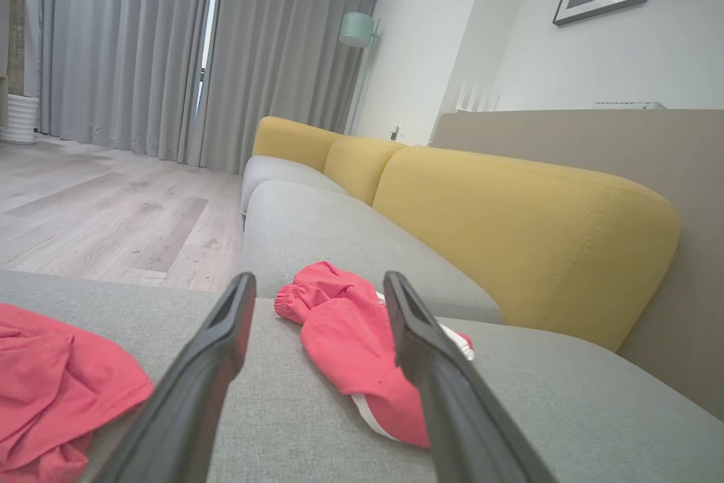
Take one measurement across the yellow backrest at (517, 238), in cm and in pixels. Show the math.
Physical size ≈ 109.3 cm
Edge pixels: (373, 202), (663, 275)
Apparent size = sqrt((663 - 373)^2 + (275 - 202)^2) = 299 px
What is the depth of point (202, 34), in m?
2.998
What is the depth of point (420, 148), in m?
1.451
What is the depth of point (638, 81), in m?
1.081
